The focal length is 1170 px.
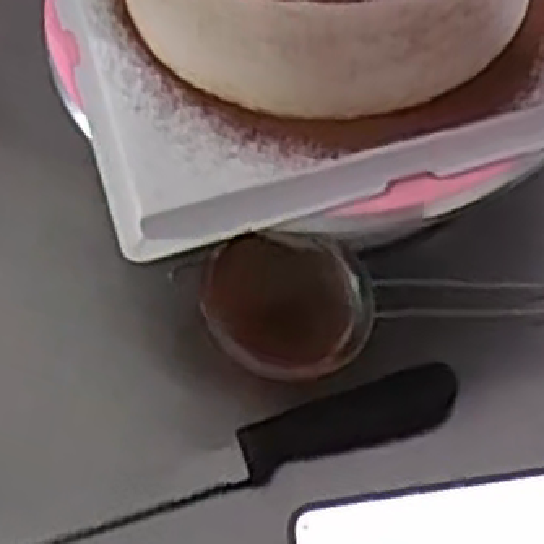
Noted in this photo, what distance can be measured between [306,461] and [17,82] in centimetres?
44.2

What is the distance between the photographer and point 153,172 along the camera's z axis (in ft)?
1.778

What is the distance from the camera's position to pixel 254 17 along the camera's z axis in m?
0.513

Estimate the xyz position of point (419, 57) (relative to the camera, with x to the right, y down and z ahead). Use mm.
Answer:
(68, -98, 532)

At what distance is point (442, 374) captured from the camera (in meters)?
0.608

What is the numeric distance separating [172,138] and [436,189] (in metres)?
0.125

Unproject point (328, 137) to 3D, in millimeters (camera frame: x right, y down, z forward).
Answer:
(26, -62, 540)

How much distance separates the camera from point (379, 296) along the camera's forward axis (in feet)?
2.076

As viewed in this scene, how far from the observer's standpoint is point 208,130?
55.1 centimetres

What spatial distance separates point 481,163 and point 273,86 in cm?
10.4

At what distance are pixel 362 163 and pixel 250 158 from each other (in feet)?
0.168

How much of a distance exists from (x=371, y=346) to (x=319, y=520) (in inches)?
4.01

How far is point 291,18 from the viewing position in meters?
0.504

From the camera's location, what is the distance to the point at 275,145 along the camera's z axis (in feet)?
1.780

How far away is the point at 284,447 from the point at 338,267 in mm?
99

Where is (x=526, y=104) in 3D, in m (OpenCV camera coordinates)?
(0.121, -0.080, 0.549)

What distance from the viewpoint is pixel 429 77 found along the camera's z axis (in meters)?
0.542

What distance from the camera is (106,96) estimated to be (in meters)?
0.573
